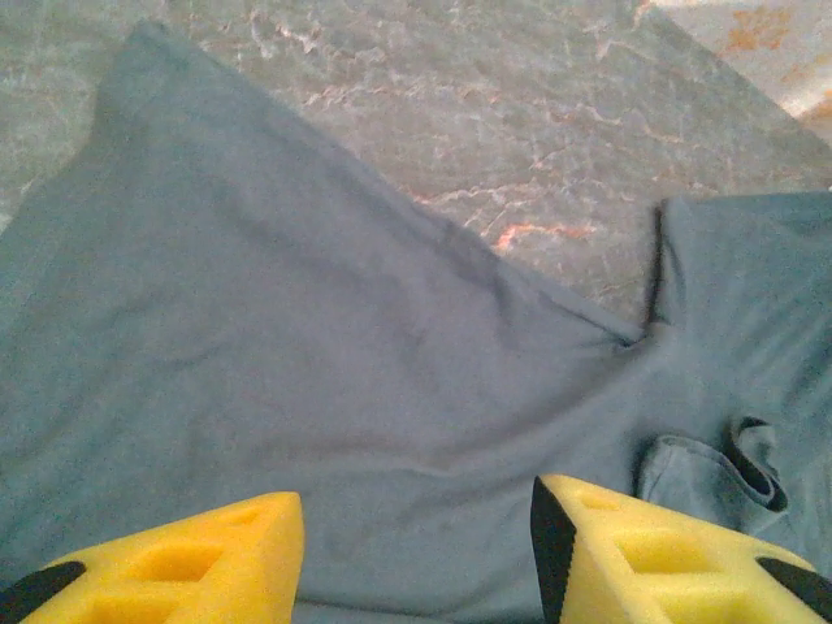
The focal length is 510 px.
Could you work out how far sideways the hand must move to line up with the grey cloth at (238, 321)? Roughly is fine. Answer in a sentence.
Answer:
Seen from the wrist camera, the grey cloth at (238, 321) is offset from the fingertips by 9 centimetres left.
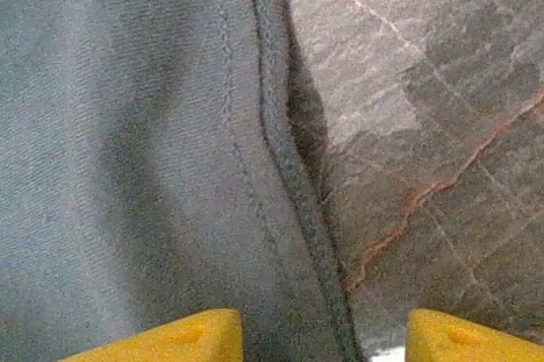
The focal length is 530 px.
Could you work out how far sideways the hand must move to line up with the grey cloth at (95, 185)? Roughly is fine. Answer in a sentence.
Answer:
Seen from the wrist camera, the grey cloth at (95, 185) is offset from the fingertips by 5 centimetres left.
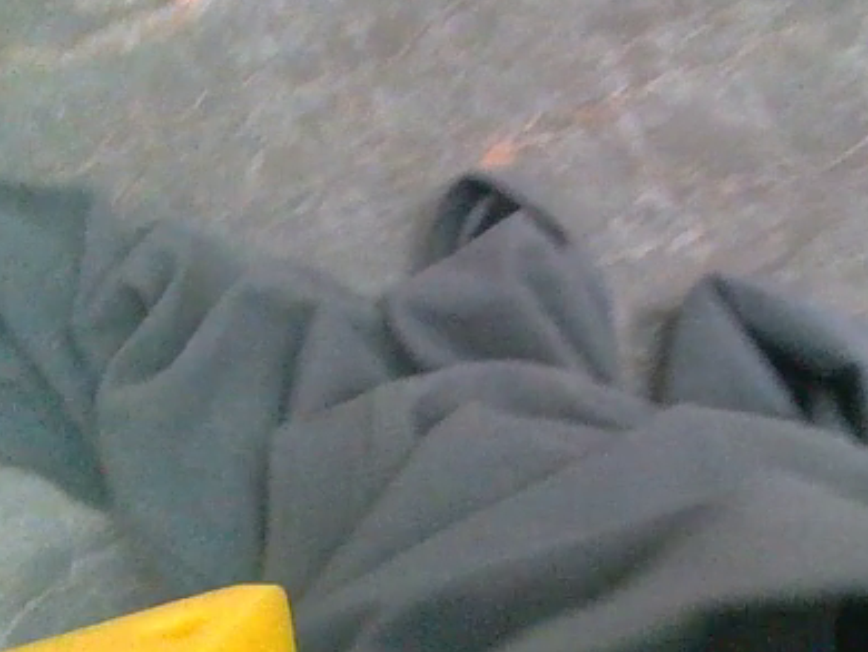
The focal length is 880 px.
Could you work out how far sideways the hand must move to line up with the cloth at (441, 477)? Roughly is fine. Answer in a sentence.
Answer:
Seen from the wrist camera, the cloth at (441, 477) is offset from the fingertips by 3 centimetres left.
